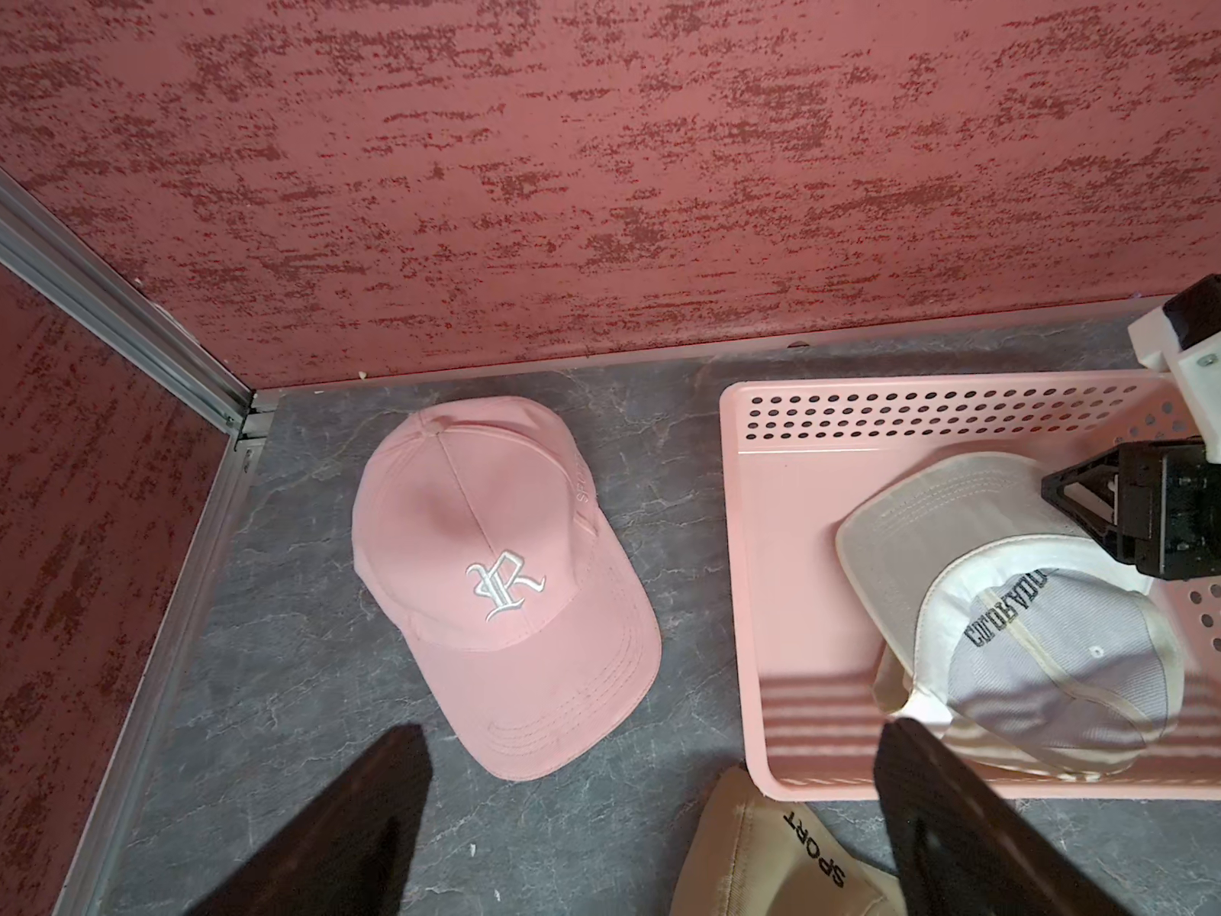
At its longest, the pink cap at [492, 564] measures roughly 242 millimeters.
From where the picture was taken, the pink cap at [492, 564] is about 327 millimeters away.
